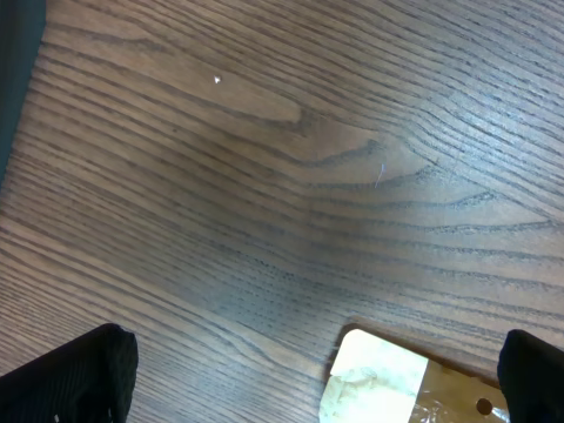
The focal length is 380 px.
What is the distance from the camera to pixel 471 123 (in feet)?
0.564

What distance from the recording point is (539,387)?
75 mm

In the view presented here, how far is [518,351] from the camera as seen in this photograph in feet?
0.273

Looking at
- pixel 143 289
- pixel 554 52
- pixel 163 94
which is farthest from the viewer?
pixel 143 289

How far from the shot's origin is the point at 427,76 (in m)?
0.171

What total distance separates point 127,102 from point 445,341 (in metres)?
0.207

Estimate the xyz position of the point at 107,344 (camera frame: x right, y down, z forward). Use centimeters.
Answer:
(-4.0, 3.1, 9.1)

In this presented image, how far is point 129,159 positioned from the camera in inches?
8.15

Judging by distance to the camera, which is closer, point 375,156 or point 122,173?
point 375,156

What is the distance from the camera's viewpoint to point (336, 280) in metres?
0.200

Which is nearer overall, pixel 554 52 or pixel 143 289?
pixel 554 52

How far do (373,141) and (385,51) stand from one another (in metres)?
0.042

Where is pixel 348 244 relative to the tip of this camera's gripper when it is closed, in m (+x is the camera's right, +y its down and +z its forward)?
(0.028, -0.017, 0.100)

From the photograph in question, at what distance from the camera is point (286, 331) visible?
21.2 centimetres

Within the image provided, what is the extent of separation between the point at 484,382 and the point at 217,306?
151 mm

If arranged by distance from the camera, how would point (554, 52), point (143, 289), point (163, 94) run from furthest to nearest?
point (143, 289) → point (163, 94) → point (554, 52)

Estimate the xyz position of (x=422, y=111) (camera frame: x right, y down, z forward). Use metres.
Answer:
(0.066, -0.047, 0.175)

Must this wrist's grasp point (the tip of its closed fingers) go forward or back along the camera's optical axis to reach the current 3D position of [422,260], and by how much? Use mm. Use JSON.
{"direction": "forward", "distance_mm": 94}

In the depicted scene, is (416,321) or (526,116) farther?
(416,321)

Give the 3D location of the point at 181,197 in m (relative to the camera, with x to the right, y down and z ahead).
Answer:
(-0.052, -0.007, 0.206)

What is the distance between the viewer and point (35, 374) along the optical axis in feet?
0.233

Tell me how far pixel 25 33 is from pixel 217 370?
8.05 inches

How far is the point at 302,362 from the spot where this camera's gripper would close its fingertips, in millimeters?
129

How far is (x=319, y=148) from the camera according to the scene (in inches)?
7.39

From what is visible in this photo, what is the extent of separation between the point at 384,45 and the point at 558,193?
10.8cm

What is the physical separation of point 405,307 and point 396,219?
1.89 inches

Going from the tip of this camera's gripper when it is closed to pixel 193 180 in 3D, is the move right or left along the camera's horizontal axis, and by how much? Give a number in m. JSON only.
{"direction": "left", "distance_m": 0.053}
